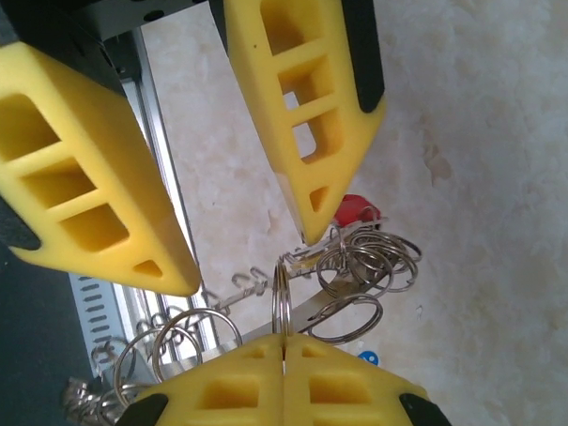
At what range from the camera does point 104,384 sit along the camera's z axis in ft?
1.213

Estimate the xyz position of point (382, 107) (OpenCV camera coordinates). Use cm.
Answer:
(2.2, -2.3, 8.1)

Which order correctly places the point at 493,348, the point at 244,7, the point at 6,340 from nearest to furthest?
the point at 244,7 → the point at 6,340 → the point at 493,348

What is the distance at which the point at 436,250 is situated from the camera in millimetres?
401

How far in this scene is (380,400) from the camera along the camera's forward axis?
0.061 metres

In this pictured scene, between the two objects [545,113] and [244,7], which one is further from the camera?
[545,113]

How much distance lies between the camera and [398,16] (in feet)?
1.343

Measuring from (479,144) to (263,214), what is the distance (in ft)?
0.827

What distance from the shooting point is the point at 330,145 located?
8.5 cm

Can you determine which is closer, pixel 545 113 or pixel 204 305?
pixel 204 305

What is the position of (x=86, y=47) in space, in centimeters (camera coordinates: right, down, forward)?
(-5.1, -4.3, 9.5)

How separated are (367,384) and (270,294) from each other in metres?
0.324

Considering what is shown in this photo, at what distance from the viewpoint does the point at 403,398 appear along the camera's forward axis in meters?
0.061

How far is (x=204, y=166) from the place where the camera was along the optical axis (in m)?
0.388

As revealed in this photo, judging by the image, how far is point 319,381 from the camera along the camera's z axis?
0.231 ft

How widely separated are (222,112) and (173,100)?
0.172ft

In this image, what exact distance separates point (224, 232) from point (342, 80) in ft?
1.063

